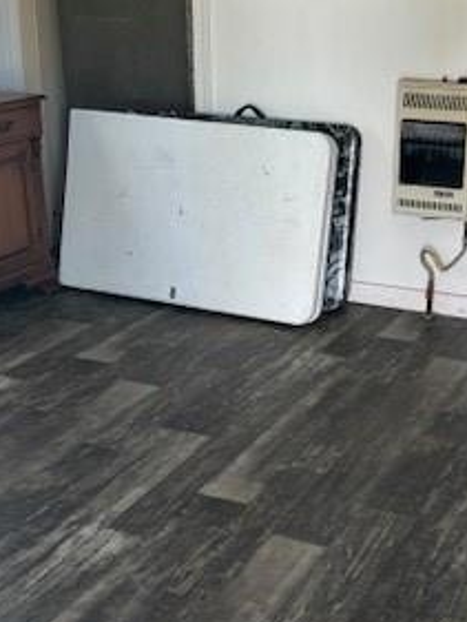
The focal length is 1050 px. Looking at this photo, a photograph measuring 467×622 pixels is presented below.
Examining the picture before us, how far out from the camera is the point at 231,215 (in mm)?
4285

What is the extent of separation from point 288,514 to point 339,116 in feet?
6.44

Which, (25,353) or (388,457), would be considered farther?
(25,353)

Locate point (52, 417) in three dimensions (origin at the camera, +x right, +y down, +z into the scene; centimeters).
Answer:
(-58, 34, 346)

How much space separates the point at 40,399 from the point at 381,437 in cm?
116

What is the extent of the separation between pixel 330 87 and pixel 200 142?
1.90 feet

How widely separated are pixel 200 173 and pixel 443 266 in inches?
41.8

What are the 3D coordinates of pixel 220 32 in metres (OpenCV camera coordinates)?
(-0.05, -1.17, 4.41)

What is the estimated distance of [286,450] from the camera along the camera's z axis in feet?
10.5

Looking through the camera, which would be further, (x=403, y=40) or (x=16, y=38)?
(x=16, y=38)

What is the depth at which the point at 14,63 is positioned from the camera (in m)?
4.90

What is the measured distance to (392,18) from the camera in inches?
159

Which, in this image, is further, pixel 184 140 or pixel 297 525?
pixel 184 140

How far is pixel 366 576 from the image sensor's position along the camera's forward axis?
2.56 metres

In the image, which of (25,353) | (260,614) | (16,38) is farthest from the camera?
(16,38)

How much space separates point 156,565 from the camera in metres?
2.65

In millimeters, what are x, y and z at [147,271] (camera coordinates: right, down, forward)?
(-361, -169, 4486)

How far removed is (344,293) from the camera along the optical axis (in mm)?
4356

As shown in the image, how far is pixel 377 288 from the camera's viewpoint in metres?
4.38

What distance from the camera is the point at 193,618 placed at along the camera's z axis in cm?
244

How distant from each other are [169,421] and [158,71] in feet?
6.90

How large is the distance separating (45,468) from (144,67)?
7.88 ft

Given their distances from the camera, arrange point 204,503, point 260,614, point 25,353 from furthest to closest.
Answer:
point 25,353, point 204,503, point 260,614
